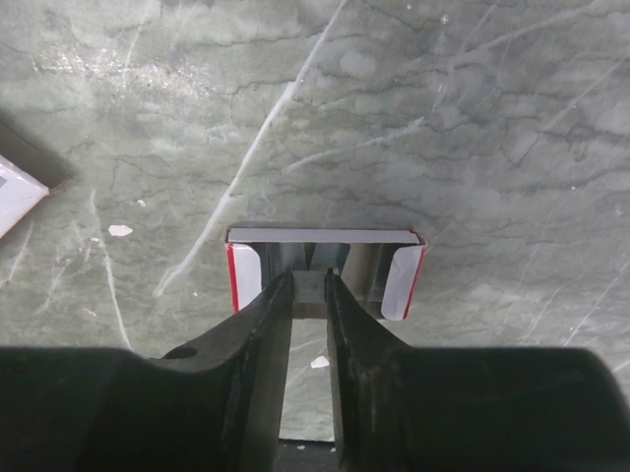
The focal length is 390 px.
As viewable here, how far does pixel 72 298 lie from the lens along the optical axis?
0.154 meters

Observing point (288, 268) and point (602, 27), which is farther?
point (288, 268)

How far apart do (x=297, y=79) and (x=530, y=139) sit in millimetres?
77

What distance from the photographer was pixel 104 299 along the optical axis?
0.509 ft

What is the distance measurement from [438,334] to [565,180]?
8.4cm

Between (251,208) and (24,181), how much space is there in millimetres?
67

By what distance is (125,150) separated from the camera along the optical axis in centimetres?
12.0

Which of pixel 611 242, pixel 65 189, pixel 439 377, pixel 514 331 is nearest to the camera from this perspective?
pixel 439 377

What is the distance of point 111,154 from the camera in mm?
121

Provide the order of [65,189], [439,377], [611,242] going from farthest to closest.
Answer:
[611,242] > [65,189] > [439,377]

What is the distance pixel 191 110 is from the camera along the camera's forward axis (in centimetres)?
11.4

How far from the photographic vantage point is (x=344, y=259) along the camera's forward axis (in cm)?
14.5

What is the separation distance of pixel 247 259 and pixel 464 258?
0.274 ft

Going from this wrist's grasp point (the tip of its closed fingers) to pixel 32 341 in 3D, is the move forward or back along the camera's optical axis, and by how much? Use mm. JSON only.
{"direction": "forward", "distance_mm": 18}

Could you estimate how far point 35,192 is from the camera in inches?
4.50

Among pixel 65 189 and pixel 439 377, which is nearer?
pixel 439 377

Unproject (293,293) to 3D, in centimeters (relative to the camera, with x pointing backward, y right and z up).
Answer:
(-14.1, -1.0, -2.2)

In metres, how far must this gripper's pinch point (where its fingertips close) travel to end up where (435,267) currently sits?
0.051

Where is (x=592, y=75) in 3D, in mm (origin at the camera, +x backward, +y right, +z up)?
(-114, 80, 47)

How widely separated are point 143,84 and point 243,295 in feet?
0.253

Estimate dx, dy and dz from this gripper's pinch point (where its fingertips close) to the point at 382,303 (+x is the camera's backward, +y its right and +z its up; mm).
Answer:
(-2, 29, -9)

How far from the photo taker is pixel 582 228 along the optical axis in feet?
0.481

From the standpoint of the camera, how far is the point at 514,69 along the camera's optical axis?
11.2 centimetres

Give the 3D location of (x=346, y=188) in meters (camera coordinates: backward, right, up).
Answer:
(-0.132, 0.008, 0.016)

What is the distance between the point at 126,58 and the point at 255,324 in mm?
80

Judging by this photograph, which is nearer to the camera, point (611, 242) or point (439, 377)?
point (439, 377)

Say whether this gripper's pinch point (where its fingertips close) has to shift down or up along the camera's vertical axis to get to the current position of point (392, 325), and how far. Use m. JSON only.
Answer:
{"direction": "down", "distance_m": 0.022}
